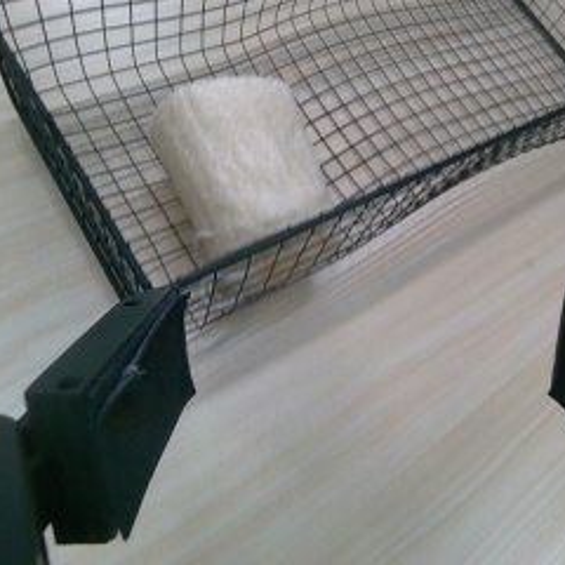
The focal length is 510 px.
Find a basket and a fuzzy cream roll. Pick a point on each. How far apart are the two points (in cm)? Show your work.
Basket: pixel (441, 85), depth ≈ 33.8 cm
Fuzzy cream roll: pixel (227, 128), depth ≈ 20.1 cm
Offset in the image plane ≈ 13.5 cm
Depth offset = 33.8 - 20.1 = 13.7 cm
Total distance = √(offset in the image plane² + depth offset²) = √(13.5² + 13.7²) = 19.2 cm
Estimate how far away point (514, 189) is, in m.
0.32
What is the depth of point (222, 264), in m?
0.16
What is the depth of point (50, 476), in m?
0.07
